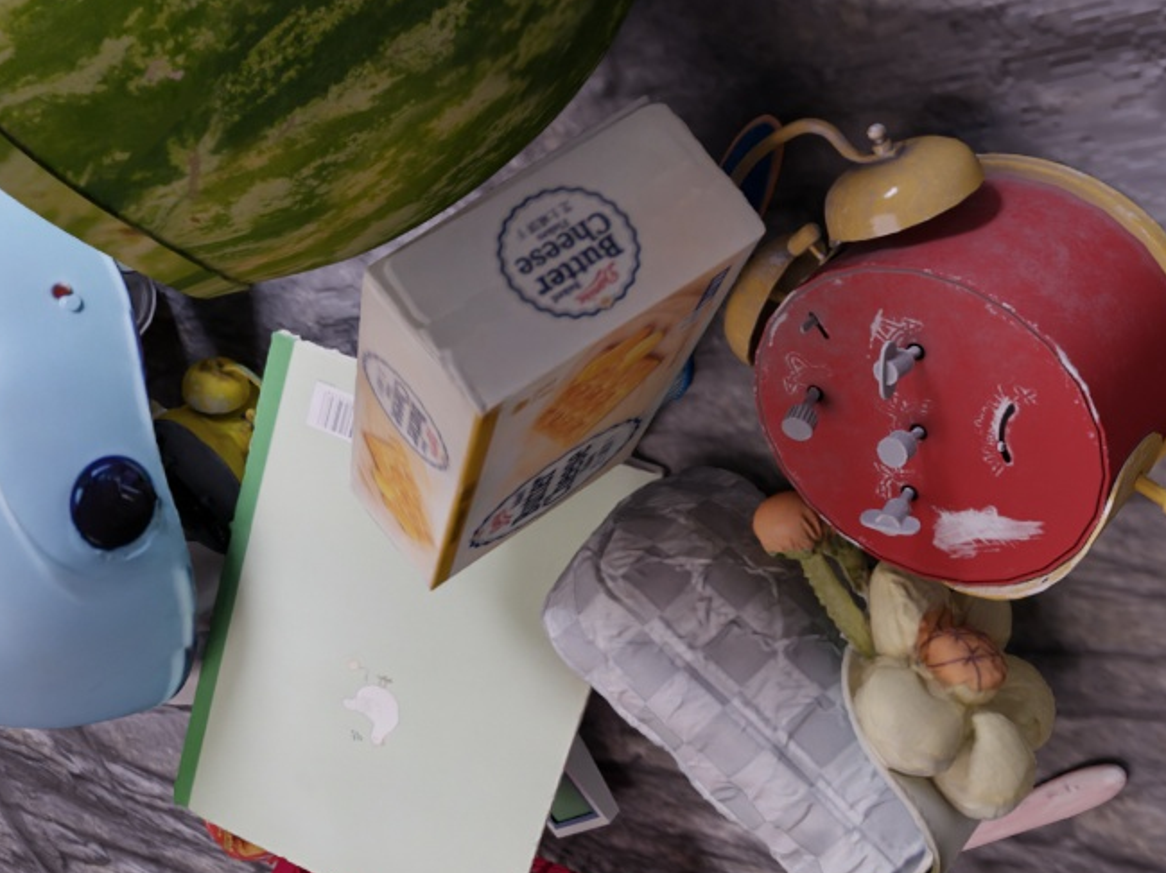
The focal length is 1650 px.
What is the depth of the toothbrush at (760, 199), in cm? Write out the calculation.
Edge pixels: (749, 121), (688, 390)
True size across the view ≈ 9.7 cm
Size in the image = √((749 − 688)² + (390 − 121)²) = 276 px
Depth = focal length × true size / size in the image = 1650 × 9.7 / 276 = 58.0 cm
